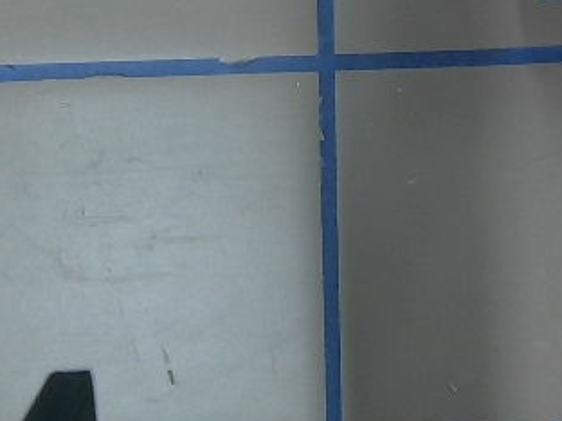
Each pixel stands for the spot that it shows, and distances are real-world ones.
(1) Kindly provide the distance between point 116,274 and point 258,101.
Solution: Best guess: 137 millimeters.
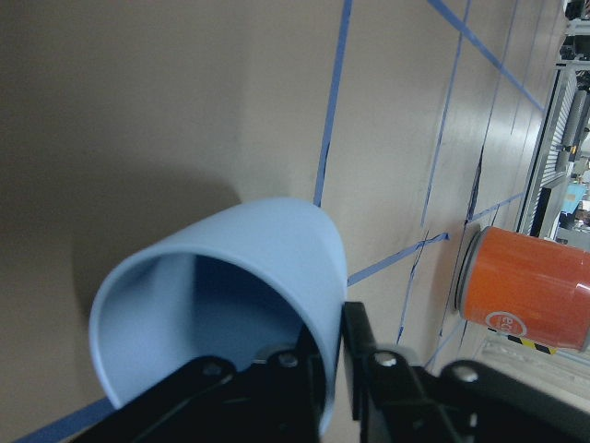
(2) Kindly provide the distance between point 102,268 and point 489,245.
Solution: Best guess: 671 millimeters.
